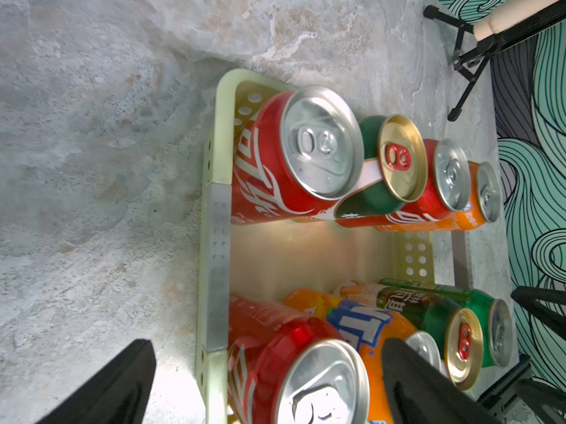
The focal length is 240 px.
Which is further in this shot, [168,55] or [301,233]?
[301,233]

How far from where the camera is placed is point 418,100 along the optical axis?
0.417 meters

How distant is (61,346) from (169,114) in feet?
0.555

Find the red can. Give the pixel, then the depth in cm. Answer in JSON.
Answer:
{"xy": [303, 371], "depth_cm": 10.3}

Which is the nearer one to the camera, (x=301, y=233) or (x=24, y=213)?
(x=24, y=213)

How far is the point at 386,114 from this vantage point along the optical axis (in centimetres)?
36.1

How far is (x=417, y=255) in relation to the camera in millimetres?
313

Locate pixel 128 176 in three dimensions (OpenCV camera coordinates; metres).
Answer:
(-0.115, -0.024, 0.169)

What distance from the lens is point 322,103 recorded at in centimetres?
12.2

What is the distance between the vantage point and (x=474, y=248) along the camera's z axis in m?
0.489

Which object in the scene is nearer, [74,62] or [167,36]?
[74,62]

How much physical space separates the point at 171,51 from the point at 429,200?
23.6 cm

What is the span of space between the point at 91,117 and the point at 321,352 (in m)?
0.202

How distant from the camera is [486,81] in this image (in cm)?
60.3

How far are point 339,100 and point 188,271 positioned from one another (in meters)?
0.157

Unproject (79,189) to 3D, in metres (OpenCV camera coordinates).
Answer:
(-0.138, -0.014, 0.152)

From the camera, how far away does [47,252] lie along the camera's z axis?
0.140 meters

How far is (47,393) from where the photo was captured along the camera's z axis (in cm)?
13.4
